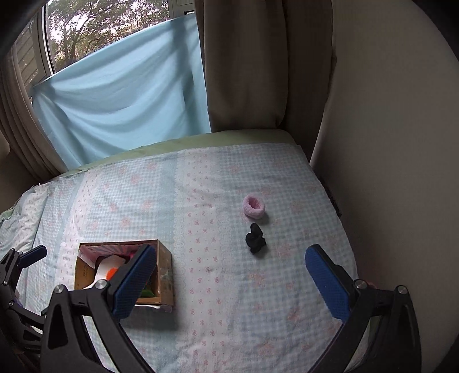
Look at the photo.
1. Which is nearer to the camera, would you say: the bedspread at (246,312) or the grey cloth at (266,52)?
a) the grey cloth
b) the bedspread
b
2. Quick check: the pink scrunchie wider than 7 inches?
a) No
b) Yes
a
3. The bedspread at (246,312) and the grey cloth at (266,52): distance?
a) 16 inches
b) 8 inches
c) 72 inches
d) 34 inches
d
